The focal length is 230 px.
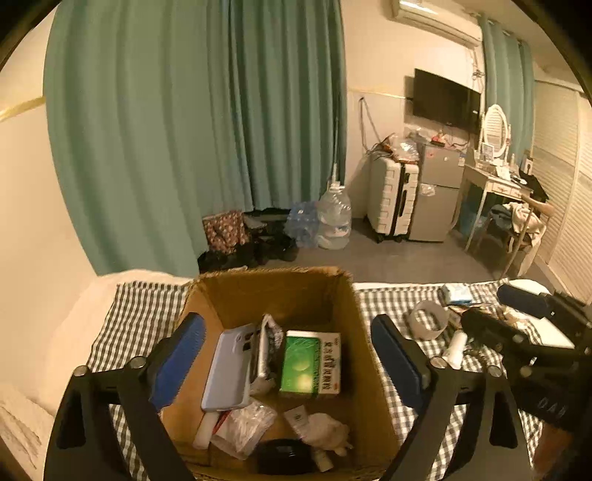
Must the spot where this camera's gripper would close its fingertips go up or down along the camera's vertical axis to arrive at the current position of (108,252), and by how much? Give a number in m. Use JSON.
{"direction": "up", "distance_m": 0.039}

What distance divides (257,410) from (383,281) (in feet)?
3.981

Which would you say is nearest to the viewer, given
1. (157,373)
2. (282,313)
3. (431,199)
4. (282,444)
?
(157,373)

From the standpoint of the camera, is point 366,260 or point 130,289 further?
point 366,260

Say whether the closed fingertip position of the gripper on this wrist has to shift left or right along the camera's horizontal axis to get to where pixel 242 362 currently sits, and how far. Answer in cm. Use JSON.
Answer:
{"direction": "left", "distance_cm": 6.2}

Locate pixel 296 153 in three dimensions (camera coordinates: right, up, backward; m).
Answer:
(0.081, 0.809, -1.724)

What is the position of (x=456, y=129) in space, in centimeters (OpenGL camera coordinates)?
(142.5, 104.0, -129.6)

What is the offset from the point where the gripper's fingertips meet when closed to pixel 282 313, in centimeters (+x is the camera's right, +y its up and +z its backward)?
(-0.6, -5.9, -21.8)

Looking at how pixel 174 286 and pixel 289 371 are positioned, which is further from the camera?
pixel 174 286

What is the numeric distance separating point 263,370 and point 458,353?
0.316 metres

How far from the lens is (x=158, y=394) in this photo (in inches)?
2.38

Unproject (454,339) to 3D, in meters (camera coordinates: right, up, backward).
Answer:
(0.299, -0.152, -0.301)

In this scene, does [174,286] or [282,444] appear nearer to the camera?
[282,444]

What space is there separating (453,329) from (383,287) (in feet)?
0.581

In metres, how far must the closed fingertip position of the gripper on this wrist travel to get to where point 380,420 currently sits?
0.158

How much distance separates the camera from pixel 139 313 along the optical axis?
394mm

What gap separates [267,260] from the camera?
145.3cm

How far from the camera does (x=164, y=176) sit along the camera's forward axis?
0.837 meters

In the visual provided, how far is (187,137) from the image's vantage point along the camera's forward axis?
3.356 ft

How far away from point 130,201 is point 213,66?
1.151 meters

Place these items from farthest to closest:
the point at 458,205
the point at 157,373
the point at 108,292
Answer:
the point at 458,205, the point at 108,292, the point at 157,373

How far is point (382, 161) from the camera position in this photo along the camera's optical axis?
1.346 m

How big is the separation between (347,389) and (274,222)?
1.597m

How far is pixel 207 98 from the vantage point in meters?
1.114

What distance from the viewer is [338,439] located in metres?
0.218

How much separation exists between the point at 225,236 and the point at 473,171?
1990 millimetres

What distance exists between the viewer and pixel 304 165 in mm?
1778
